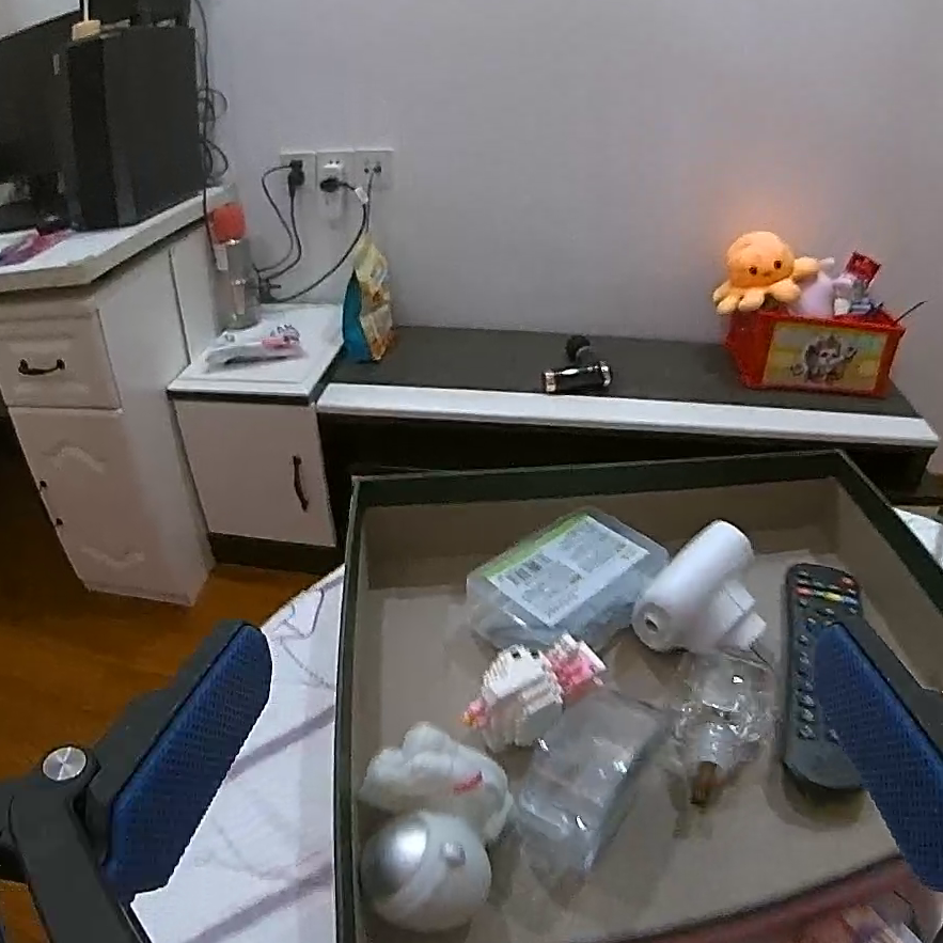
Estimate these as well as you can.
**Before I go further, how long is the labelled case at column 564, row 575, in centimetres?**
Around 9.8 cm long.

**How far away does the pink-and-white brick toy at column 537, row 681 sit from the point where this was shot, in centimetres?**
Looks like 23.7 cm.

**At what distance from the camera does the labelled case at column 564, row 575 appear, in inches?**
The depth is 11.8 in.

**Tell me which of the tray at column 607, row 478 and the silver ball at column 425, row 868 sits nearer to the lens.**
The silver ball is in front.

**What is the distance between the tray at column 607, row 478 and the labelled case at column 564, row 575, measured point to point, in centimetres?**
Around 6.5 cm, point to point.

